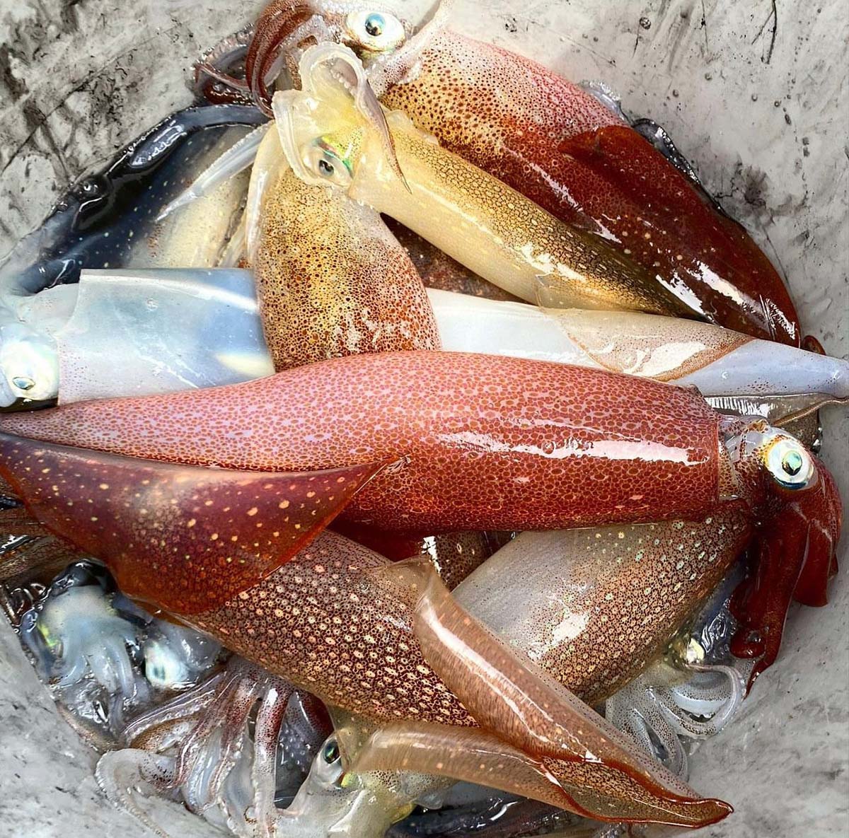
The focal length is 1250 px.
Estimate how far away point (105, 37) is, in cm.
48.2
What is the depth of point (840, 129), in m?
0.444
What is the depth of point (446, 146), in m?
0.487
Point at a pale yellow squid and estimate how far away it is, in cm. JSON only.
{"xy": [446, 194], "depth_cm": 46.2}
